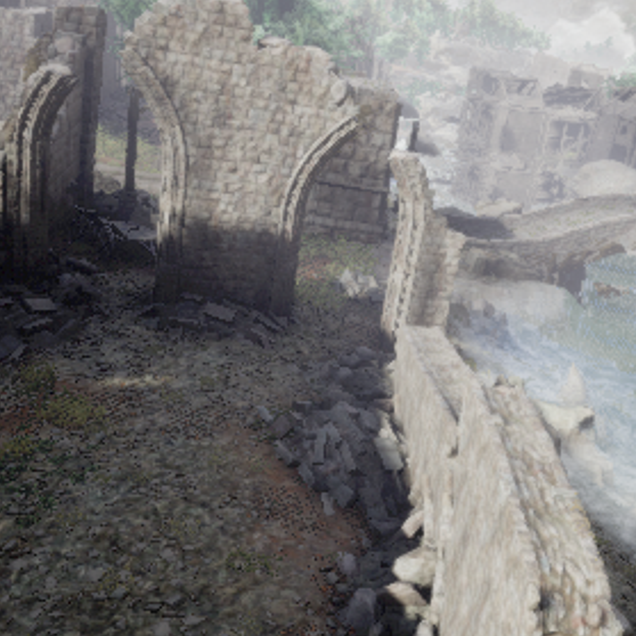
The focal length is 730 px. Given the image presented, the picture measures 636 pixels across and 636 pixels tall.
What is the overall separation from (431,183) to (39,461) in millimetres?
51515

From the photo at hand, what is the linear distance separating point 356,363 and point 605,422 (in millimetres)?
8257

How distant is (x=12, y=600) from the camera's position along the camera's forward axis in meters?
9.72

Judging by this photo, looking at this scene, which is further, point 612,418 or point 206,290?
point 612,418

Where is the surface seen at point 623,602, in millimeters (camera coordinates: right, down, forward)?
(5212, 4838, 11969)

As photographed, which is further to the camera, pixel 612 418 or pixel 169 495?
pixel 612 418

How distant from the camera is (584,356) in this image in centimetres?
2750

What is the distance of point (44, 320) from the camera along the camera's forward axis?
56.5 feet

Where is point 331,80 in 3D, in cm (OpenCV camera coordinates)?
(40, -569, 1734)

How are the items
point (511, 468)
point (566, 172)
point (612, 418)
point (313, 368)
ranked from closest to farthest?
point (511, 468) → point (313, 368) → point (612, 418) → point (566, 172)

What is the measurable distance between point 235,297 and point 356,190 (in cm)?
1127

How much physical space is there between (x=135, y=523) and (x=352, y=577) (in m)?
3.19

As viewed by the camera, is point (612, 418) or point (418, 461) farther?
point (612, 418)

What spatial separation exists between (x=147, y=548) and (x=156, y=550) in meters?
0.13

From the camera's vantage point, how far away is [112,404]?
1455 cm

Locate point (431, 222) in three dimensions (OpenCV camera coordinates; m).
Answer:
(3.07, -2.55, 18.92)

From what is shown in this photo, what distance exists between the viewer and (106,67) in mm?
60966

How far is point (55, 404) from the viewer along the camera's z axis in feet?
46.0

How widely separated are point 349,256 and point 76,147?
10.1 metres

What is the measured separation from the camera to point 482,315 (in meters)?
26.5

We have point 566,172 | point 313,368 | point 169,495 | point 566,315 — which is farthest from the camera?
point 566,172

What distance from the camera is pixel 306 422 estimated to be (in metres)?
14.4

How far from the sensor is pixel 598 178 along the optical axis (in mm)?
61945
